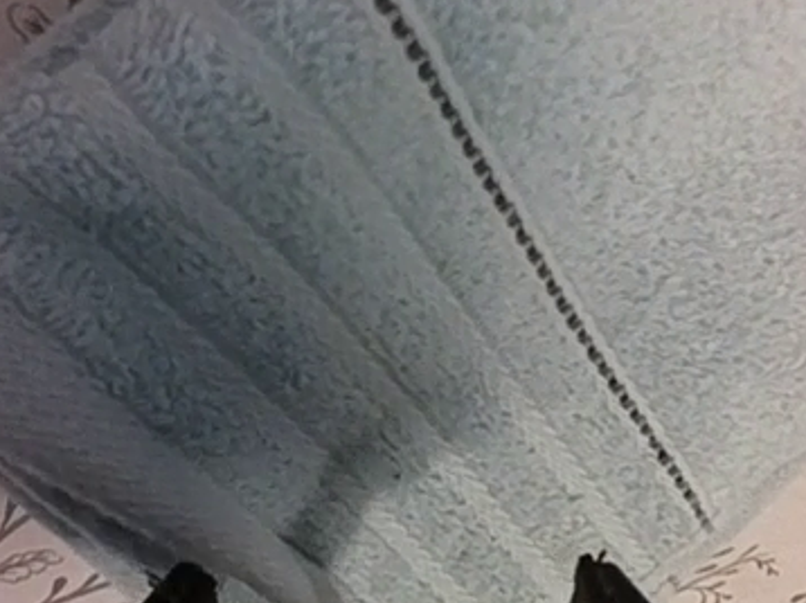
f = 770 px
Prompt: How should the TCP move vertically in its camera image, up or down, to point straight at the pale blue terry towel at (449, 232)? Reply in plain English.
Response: In the camera picture, the vertical way to aim at the pale blue terry towel at (449, 232) is up.

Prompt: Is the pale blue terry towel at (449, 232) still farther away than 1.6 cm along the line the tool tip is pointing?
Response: yep

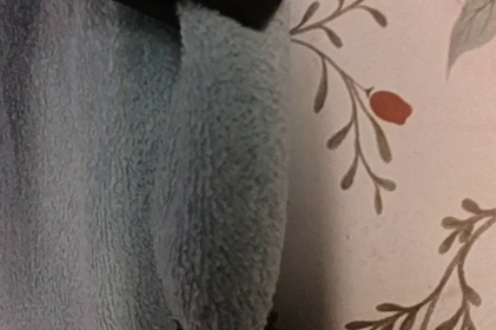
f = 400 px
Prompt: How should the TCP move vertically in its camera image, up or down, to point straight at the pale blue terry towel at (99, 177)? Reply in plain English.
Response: In the camera picture, the vertical way to aim at the pale blue terry towel at (99, 177) is up.

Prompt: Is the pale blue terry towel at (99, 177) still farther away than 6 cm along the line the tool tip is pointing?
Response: nope

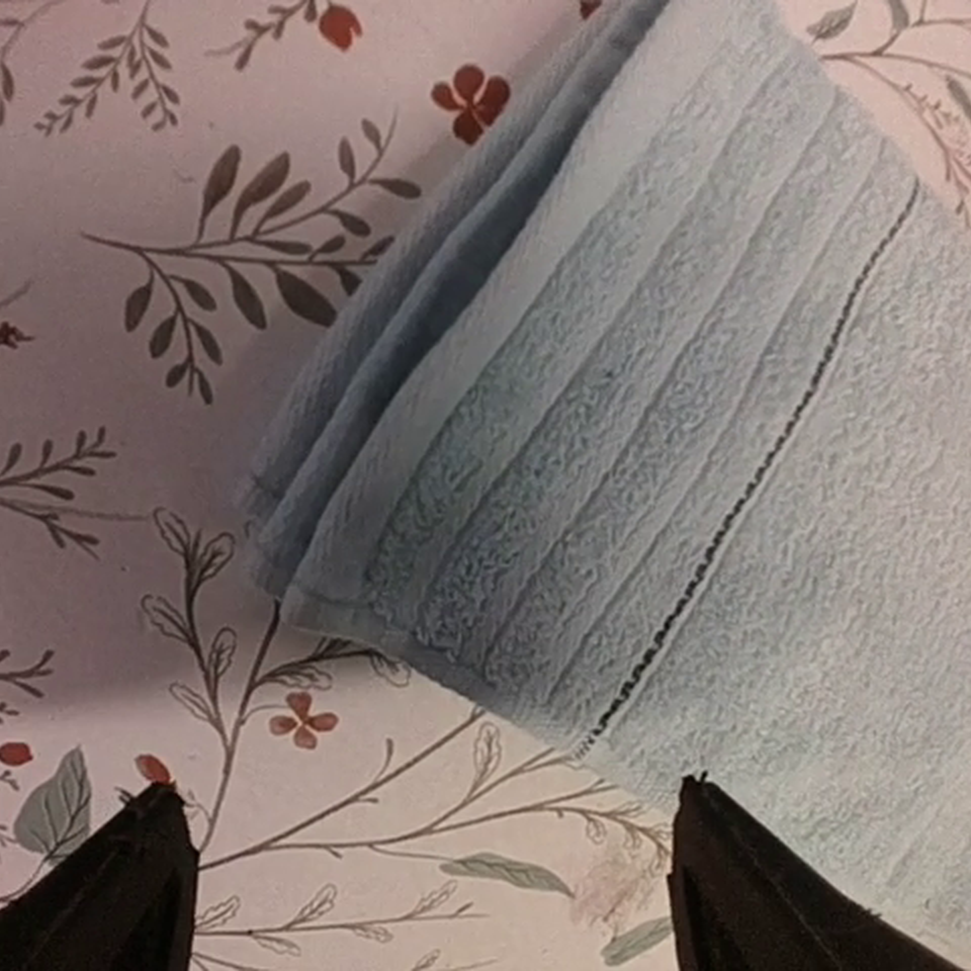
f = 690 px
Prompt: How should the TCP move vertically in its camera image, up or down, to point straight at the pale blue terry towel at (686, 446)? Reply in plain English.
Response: In the camera picture, the vertical way to aim at the pale blue terry towel at (686, 446) is up.

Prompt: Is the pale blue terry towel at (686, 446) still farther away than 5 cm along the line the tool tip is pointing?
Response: yep

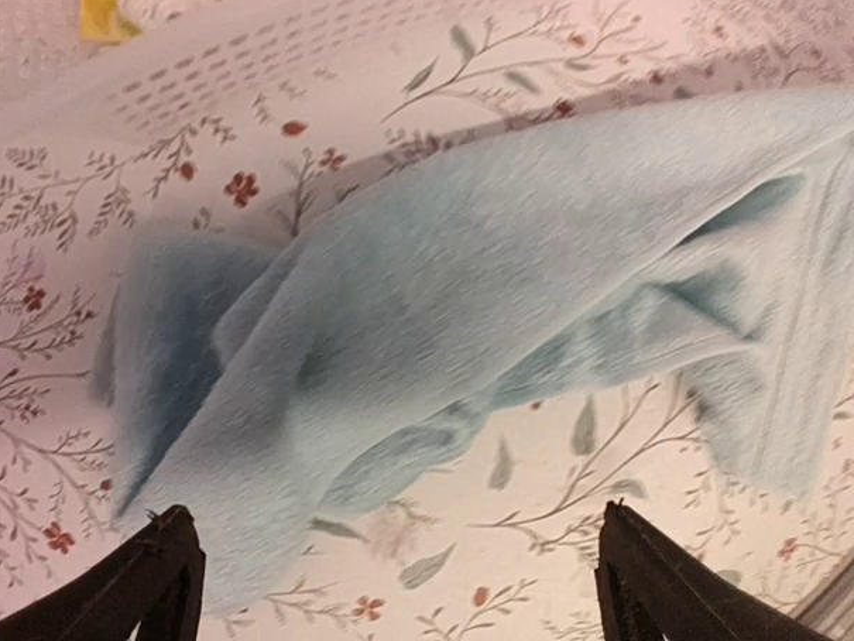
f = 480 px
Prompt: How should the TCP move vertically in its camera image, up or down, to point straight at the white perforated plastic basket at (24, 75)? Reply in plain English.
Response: In the camera picture, the vertical way to aim at the white perforated plastic basket at (24, 75) is up.

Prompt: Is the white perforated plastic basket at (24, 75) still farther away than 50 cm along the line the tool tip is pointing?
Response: nope

